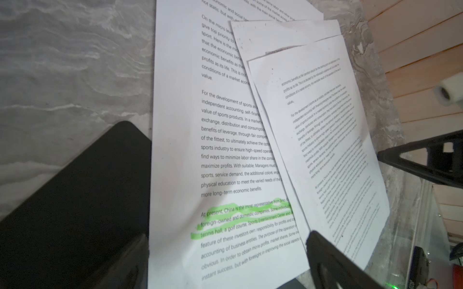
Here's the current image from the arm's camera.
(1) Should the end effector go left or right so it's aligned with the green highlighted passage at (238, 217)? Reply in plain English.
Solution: To bring the tool in line with the green highlighted passage at (238, 217), nudge it right.
